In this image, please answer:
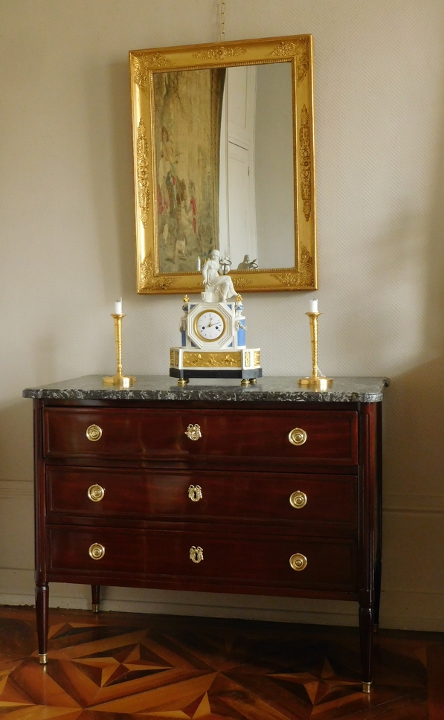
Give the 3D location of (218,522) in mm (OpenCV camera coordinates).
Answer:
(-13, 582, 2410)

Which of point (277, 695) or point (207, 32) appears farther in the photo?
point (207, 32)

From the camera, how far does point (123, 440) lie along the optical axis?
2.46m

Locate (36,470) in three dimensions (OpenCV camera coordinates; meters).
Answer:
(-0.70, 0.42, 2.53)

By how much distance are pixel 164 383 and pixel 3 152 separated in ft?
4.56

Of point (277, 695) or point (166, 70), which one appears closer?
point (277, 695)

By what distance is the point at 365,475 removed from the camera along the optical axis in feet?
7.52

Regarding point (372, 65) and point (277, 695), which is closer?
point (277, 695)

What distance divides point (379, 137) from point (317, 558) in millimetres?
1703

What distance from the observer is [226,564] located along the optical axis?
241 cm

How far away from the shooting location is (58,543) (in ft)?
8.34

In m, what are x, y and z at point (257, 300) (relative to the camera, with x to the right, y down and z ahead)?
(0.16, -0.26, 2.94)

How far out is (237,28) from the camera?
9.49 ft

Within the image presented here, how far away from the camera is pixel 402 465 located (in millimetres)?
2847

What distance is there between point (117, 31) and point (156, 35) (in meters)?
0.18

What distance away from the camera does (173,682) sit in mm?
2391

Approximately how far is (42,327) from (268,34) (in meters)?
1.63

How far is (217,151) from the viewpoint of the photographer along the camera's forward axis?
2.89 m

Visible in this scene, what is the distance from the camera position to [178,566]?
2450mm

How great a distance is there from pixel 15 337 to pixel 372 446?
1.75 metres

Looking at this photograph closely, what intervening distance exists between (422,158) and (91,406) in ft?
5.46
